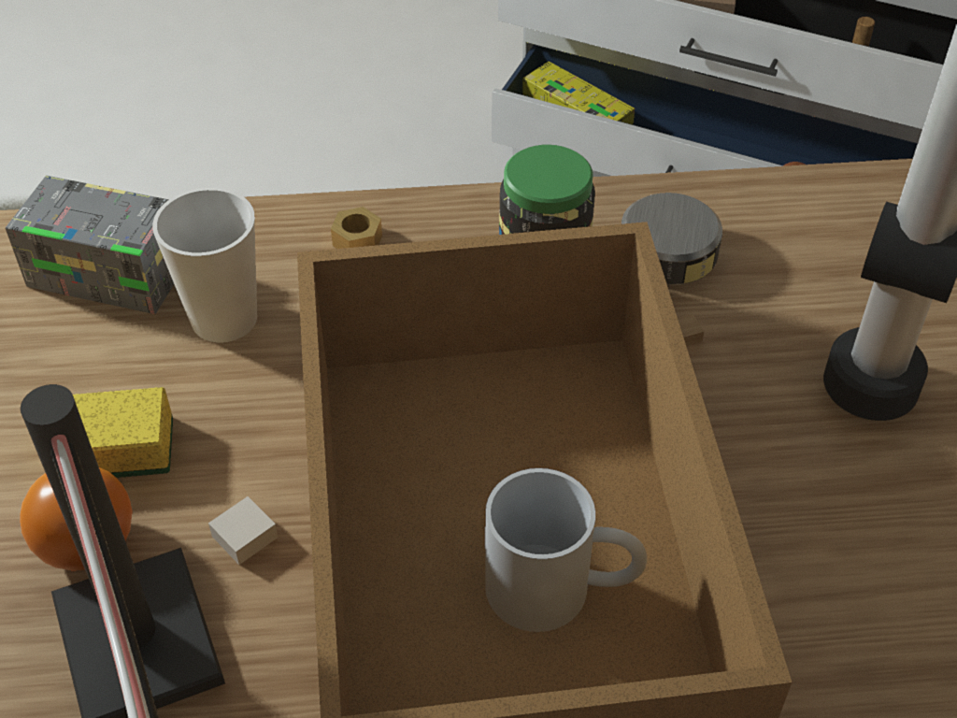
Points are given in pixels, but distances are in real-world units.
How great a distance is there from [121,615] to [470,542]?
0.956 ft

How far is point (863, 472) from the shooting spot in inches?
38.23

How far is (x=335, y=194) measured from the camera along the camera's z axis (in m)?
1.178

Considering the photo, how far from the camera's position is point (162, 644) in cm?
85.9

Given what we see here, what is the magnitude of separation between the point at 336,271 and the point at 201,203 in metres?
0.144

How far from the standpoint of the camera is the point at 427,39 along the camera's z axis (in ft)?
9.079

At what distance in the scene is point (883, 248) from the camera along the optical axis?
89.8 cm

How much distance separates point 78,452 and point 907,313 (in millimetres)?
574

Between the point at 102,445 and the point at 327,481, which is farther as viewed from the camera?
the point at 102,445

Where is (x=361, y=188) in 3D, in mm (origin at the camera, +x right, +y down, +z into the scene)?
(-219, -319, 2451)

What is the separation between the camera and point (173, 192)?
96.22 inches

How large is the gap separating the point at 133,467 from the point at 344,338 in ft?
0.607

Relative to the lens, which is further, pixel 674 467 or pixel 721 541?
pixel 674 467

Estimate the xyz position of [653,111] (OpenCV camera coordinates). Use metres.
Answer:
(0.318, -0.449, 2.380)

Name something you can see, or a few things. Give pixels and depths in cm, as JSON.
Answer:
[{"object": "can", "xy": [679, 234], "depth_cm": 109.2}, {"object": "nut", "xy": [354, 224], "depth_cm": 114.0}]

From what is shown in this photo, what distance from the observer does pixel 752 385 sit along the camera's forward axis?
1.027m

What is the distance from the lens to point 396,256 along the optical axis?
955 millimetres
